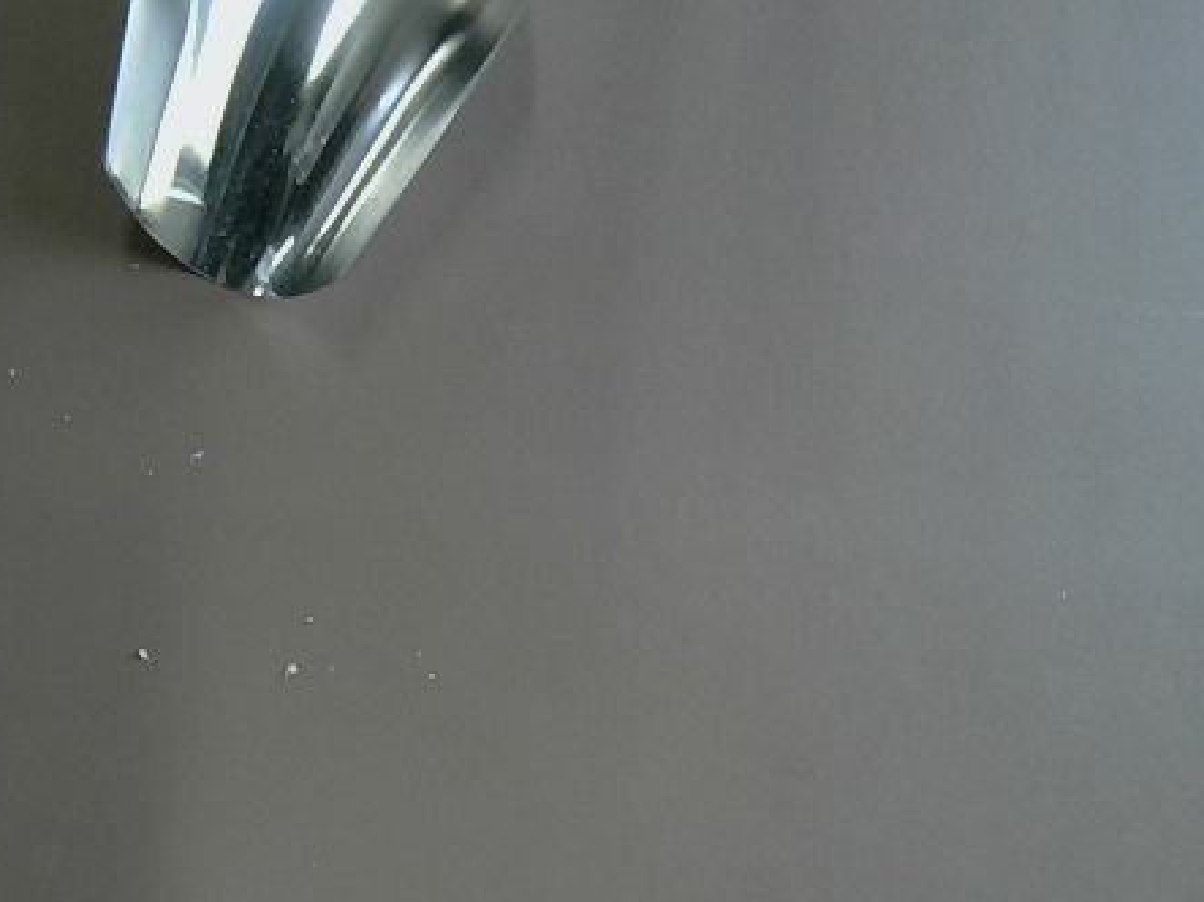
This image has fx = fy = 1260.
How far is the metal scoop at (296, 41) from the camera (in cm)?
31.9
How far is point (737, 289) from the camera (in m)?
0.360
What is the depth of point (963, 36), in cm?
37.0
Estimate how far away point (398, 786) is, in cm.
34.5
